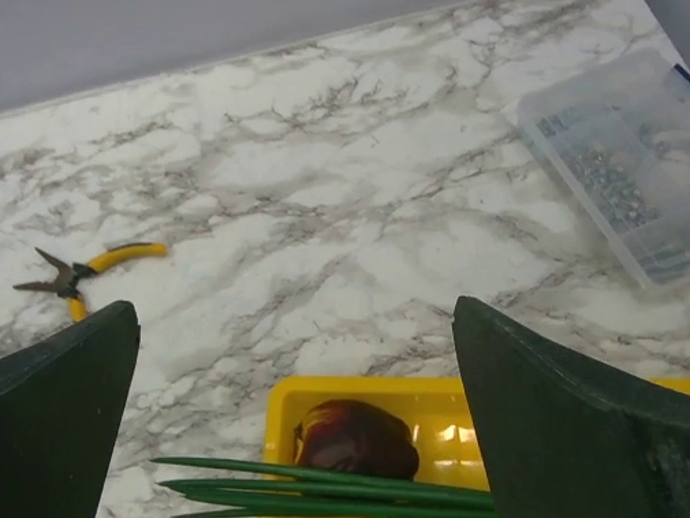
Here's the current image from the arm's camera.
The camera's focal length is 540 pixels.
Operator: Judge whether point (272, 394) lies more than 8 inches away from the camera.
Robot: Yes.
Operator: Which is nearer to us in this shot, point (249, 49) or point (443, 265)?
Robot: Point (443, 265).
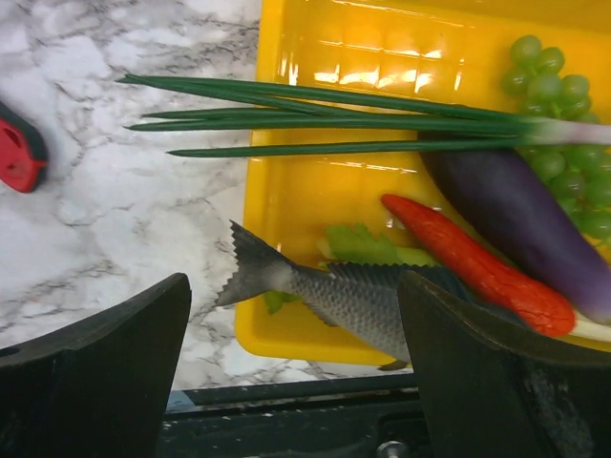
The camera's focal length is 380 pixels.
Operator: Judge whether point (92, 347) lies more than 1 inch away from the camera.
Robot: Yes.
Operator: Which is nearer to us in this shot, point (196, 151) or point (227, 105)?
Robot: Point (196, 151).
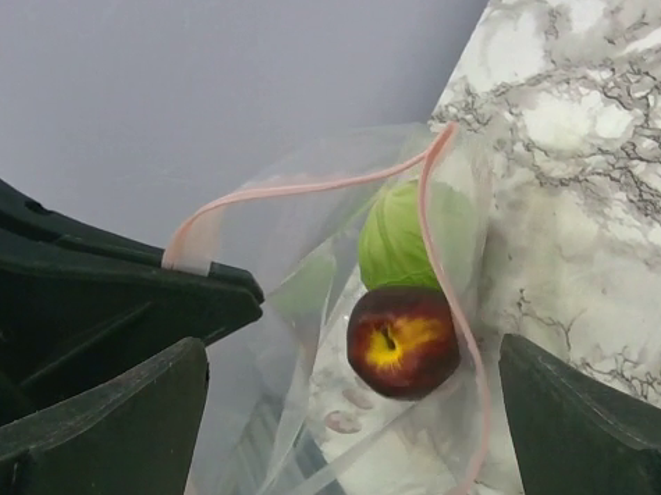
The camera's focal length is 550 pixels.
Operator: Judge whether point (171, 253) lies more than 3.5 inches away from the camera.
Robot: Yes.
Operator: Which is nearer to us in this shot, point (555, 249) or point (49, 309)?
Robot: Point (49, 309).
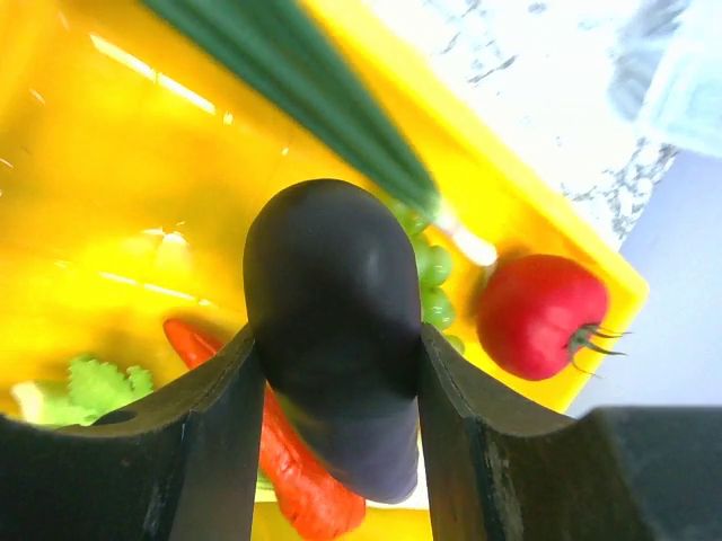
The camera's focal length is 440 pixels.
Operator: Judge whether point (348, 41) lies more than 2 inches away from the camera.
Robot: Yes.
Operator: Which is nearer to us in this shot, point (454, 201) or point (615, 317)?
Robot: Point (454, 201).
